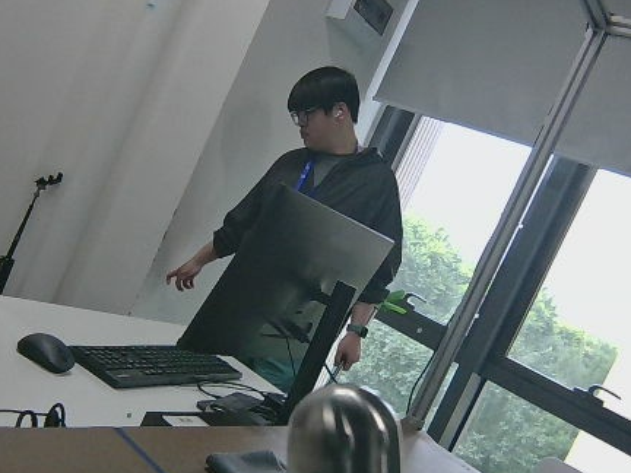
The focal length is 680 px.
**2ft: is the point at (260, 348) farther than that from the camera?**
Yes

**Camera-to-point at (67, 361) range in feet? Roughly is fine.**
4ft

**What distance is the point at (327, 31) from the camera at in feet? Roughly is fine.**
9ft

